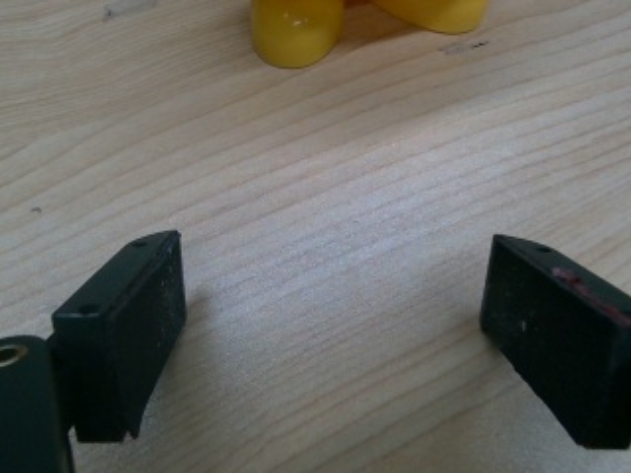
The spot at <490, 174> and the spot at <393, 391>: which of them is farther from the lens? the spot at <490, 174>
The spot at <107, 142> and the spot at <501, 249>: which of them is farther from the lens? the spot at <107, 142>
The spot at <332, 117> and the spot at <133, 251>: which of them is farther from the lens? the spot at <332, 117>
